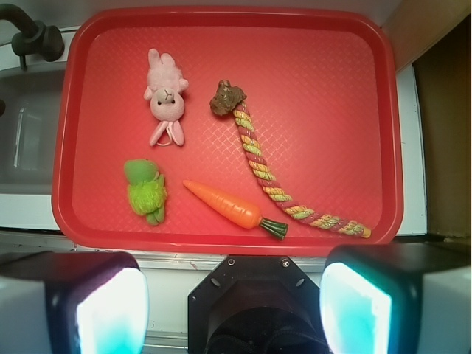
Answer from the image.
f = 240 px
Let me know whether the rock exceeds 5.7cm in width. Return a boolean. false
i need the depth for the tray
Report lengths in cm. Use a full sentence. The distance between the camera and the tray comes out to 31.5cm.
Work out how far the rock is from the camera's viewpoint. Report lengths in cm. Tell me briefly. The distance from the camera to the rock is 28.4cm.
